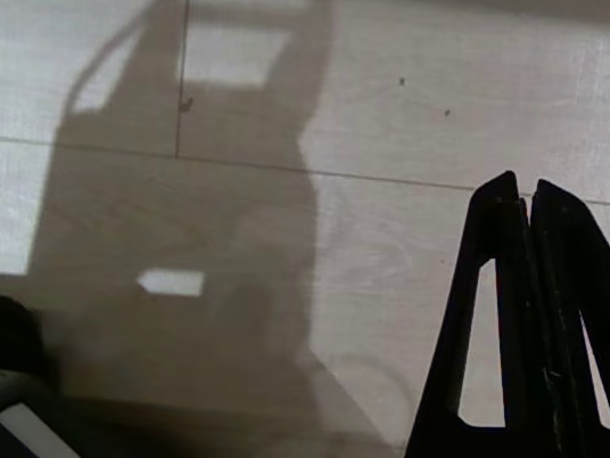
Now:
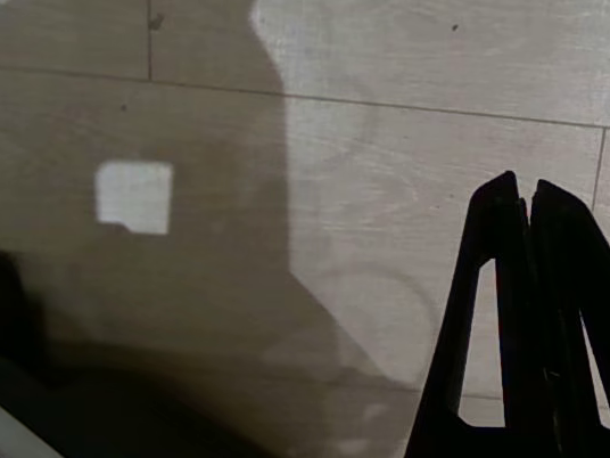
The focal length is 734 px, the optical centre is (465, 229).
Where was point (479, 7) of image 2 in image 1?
[468, 96]
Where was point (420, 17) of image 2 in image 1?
[417, 104]
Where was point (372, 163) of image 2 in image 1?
[372, 231]
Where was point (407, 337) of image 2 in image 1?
[401, 397]
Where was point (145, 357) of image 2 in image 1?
[151, 414]
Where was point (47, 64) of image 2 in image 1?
[86, 141]
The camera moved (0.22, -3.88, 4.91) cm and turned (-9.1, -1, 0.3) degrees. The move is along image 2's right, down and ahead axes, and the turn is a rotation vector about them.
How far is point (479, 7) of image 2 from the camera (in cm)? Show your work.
In image 1: (468, 96)
Lens distortion: small
With the camera's turn undone = (468, 96) rotated by (9.1, 1, -0.3) degrees = (480, -29)
Disparity in y = -29 - 7 = -36 px
Pixels from centre = -29 - 229 = -258 px
Depth = (focal length × move down - pixels from centre × move ahead) / disparity = (734 × (-3.88) - (-258) × 4.91) / (-36) = (-2847.92 - (-1266.78)) / (-36) = -1581.14 / (-36) = 43.9 cm
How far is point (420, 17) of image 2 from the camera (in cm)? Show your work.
In image 1: (417, 104)
Lens distortion: small
With the camera's turn undone = (417, 104) rotated by (9.1, 1, -0.3) degrees = (427, -20)
Disparity in y = -20 - 17 = -37 px
Pixels from centre = -20 - 229 = -249 px
Depth = (focal length × move down - pixels from centre × move ahead) / disparity = (734 × (-3.88) - (-249) × 4.91) / (-37) = (-2847.92 - (-1222.59)) / (-37) = -1625.33 / (-37) = 43.9 cm
